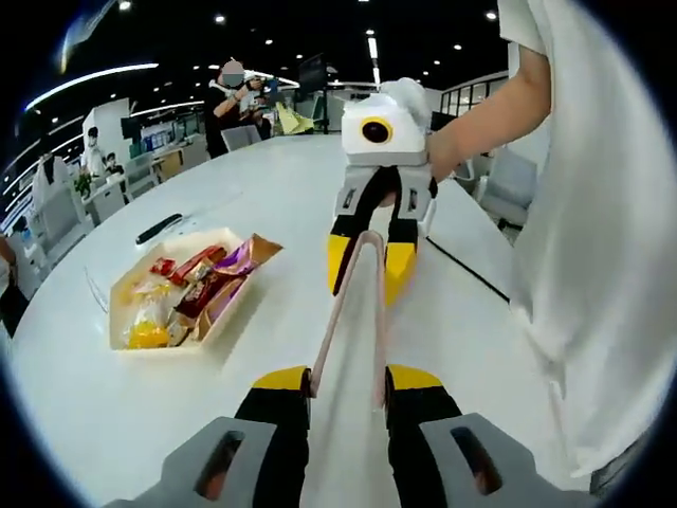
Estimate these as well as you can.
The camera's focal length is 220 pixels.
Prompt: Please report the distance between the lens and the white round table at (x=264, y=180). Report lengths in centimeters.
Response: Approximately 55.7cm.

Prompt: Tell me the distance from the viewpoint to point (x=423, y=368). Report lengths in centimeters.
Response: Approximately 16.1cm.

Prompt: I want to know how far point (x=454, y=236) is from the camera. Report lengths in centimeters.
Response: Approximately 33.4cm.

Prompt: Give the depth of point (x=251, y=147) relative to the camera. Report lengths in centimeters.
Response: Approximately 120.0cm.

